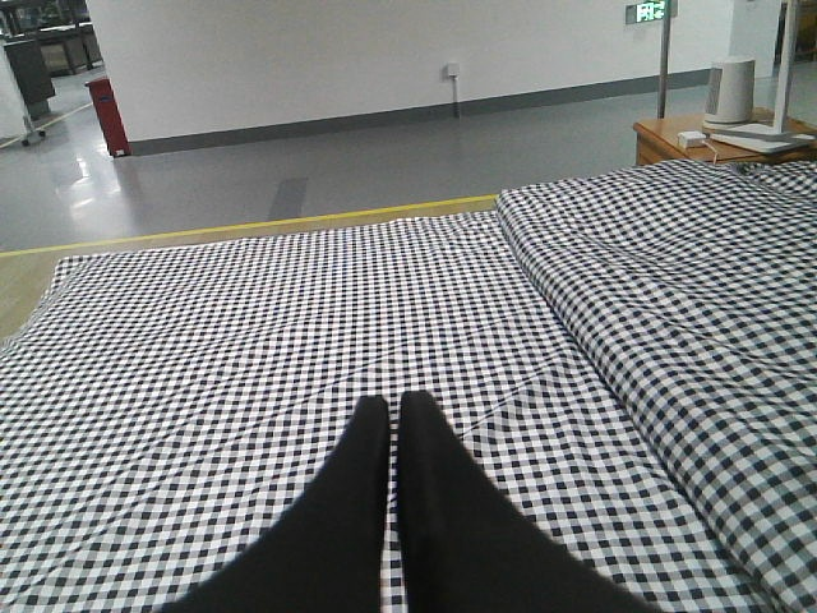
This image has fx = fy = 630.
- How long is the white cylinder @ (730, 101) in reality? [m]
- Around 0.18m long.
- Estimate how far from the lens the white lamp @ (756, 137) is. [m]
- I'd say 1.70m.
